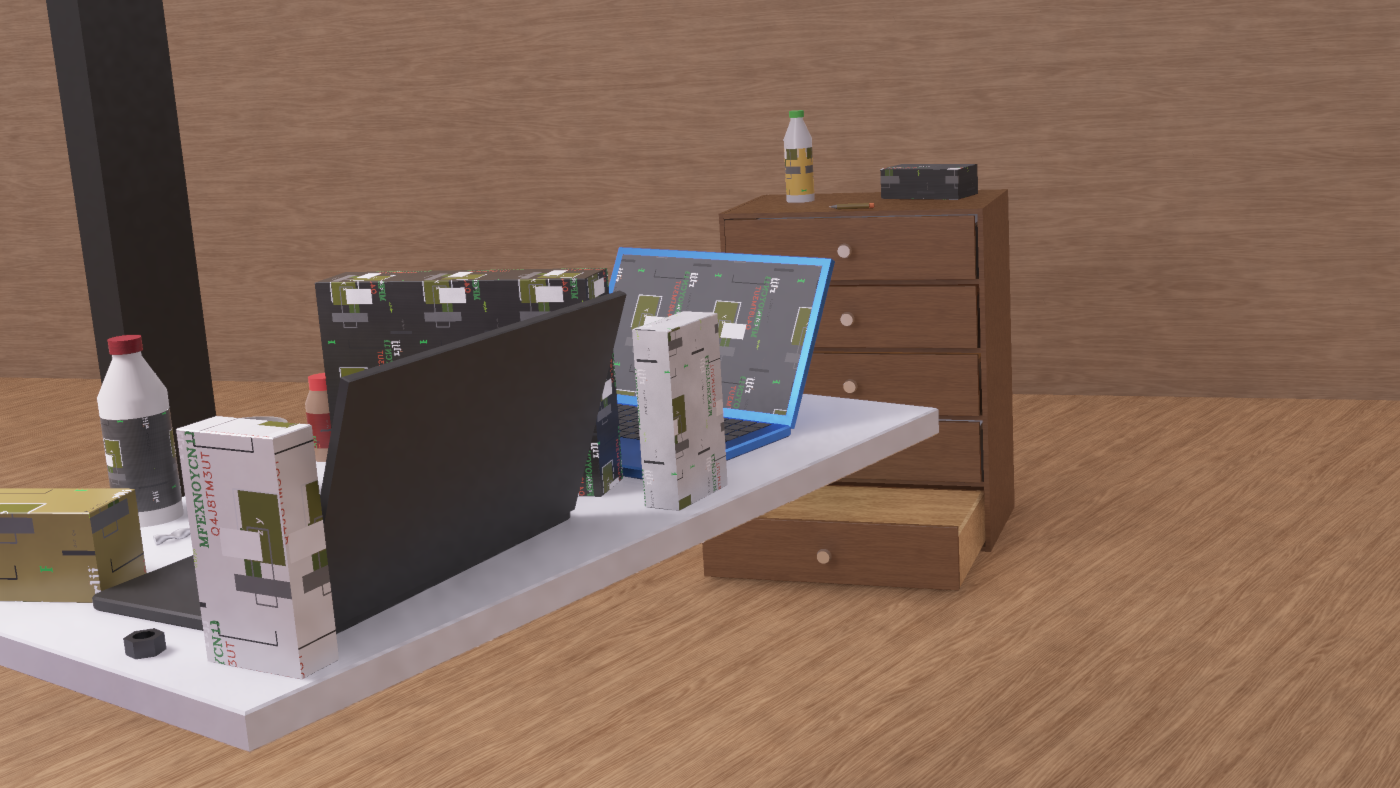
the spot at (465,100) compared to the laptop @ (438,463), nearer: the laptop @ (438,463)
farther item, the spot at (1388,51) vs the nut @ (144,643): the spot at (1388,51)
distance from camera to the spot at (189,419): 2.72 m
Distance (the laptop @ (438,463), the nut @ (144,643)): 0.25 m
